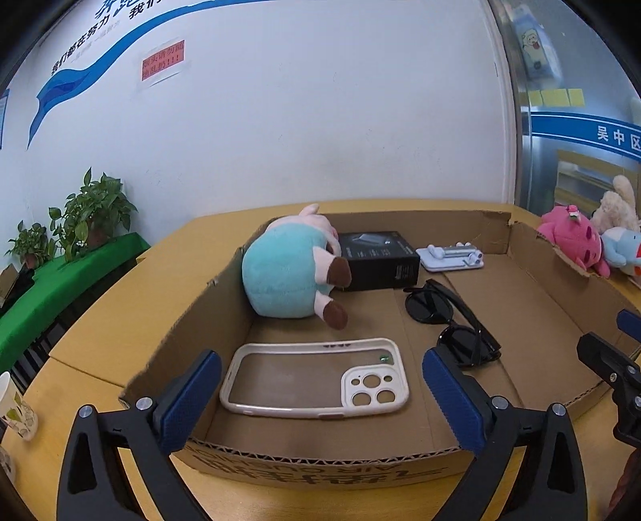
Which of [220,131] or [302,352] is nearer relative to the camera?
[302,352]

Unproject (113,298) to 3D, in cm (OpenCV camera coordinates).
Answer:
(-40.9, 4.0, 35.7)

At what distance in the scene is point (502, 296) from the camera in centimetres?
26.5

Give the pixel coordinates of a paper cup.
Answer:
(14, 405)

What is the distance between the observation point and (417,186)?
32.37 inches

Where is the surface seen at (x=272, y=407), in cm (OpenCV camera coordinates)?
(-3.8, 10.1, 17.2)

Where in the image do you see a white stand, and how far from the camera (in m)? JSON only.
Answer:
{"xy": [451, 257], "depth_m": 0.340}

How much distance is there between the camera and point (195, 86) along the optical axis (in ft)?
2.051

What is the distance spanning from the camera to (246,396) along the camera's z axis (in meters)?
0.181

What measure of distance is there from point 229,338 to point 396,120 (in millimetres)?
857

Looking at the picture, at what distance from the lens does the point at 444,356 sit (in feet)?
0.301

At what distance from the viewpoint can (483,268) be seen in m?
0.331

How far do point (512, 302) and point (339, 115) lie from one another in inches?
30.21

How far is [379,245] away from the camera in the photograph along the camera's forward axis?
0.321 m

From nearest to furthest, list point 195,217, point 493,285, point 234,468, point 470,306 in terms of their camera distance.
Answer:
point 234,468 < point 470,306 < point 493,285 < point 195,217

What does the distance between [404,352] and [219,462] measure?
0.588ft

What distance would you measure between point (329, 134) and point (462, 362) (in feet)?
2.630

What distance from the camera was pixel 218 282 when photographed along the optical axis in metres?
0.205

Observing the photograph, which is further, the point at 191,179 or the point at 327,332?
the point at 191,179

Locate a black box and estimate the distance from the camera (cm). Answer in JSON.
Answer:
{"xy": [379, 259], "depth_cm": 28.7}

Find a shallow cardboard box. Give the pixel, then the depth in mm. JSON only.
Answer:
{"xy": [329, 467], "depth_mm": 78}

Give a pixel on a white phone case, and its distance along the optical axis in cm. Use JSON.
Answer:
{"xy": [317, 379], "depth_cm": 19.6}
